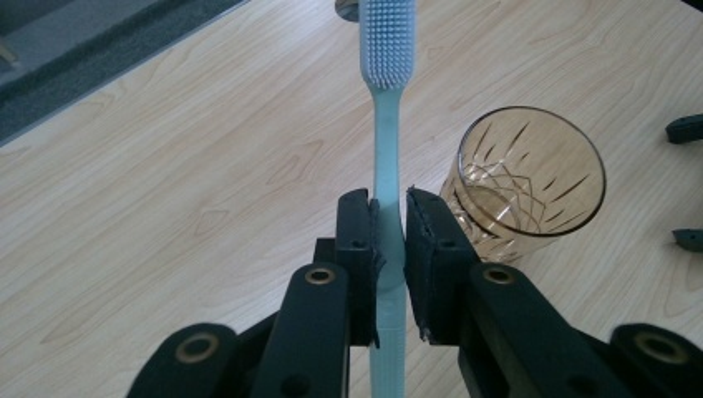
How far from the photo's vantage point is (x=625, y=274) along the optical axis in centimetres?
26.3

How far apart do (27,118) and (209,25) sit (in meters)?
1.128

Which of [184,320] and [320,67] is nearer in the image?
[184,320]

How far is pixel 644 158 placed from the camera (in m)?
0.299

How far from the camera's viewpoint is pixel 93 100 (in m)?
0.340

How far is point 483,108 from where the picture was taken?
12.75 inches

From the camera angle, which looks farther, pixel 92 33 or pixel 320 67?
pixel 92 33

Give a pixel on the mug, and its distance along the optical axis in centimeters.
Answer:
(526, 178), 25.6 centimeters

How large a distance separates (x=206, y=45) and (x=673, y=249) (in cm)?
44.6

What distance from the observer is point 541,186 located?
245 millimetres

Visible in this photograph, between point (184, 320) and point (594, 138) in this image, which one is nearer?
point (184, 320)

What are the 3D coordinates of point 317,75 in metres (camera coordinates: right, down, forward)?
(-0.033, -0.118, 0.344)

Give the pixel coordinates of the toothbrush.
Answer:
[385,125]

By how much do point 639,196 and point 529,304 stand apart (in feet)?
0.983

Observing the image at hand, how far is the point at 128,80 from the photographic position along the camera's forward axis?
0.347 m

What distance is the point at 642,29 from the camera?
353mm

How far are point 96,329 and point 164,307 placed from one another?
0.163 ft

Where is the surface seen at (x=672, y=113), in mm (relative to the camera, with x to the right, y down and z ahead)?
(283, -76, 315)

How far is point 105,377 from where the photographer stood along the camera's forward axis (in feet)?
0.807
